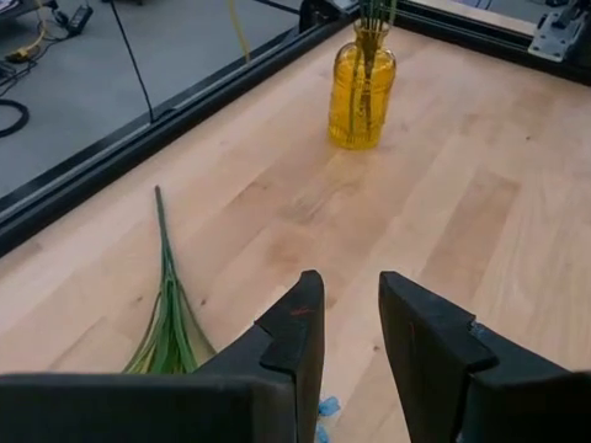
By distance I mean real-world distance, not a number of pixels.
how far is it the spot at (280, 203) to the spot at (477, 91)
around 35.5 centimeters

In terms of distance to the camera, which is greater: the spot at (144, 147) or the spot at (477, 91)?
the spot at (477, 91)

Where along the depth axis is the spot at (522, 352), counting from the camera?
around 6.2 centimeters

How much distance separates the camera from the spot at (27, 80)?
around 223.3 centimeters

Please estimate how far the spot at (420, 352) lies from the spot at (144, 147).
around 40.9 centimeters

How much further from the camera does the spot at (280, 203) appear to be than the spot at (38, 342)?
around 9.9 centimeters

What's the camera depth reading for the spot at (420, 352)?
around 7.4 centimeters

